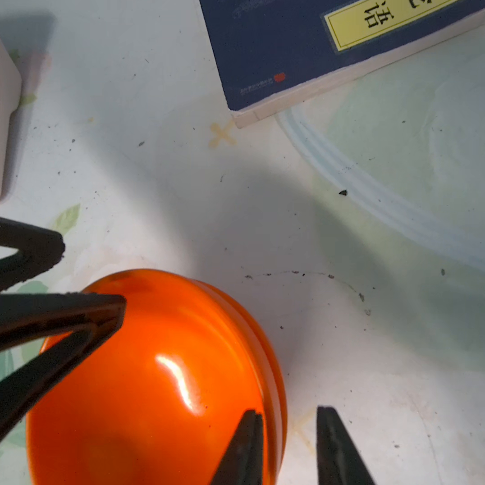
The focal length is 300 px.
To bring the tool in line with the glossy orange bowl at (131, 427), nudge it left.
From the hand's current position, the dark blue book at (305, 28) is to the right.
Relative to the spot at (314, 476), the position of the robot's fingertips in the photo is higher.
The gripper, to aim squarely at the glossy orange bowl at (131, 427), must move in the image down.
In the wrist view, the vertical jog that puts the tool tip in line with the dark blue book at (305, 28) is 11.8 centimeters up.
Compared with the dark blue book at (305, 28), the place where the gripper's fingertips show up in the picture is lower.
